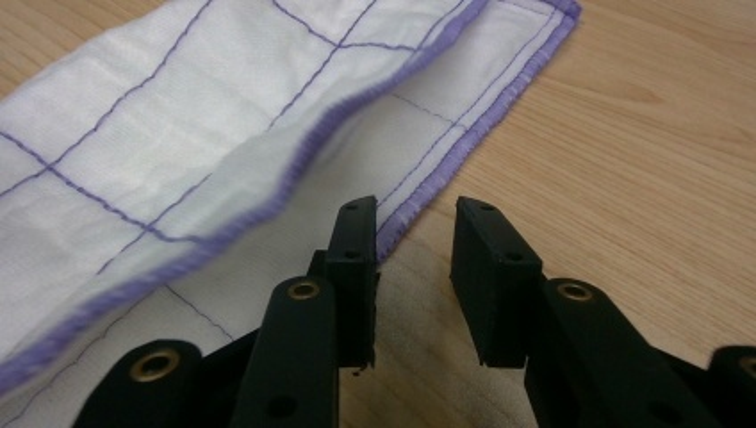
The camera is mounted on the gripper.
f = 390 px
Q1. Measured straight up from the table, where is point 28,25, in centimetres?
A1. 0.0

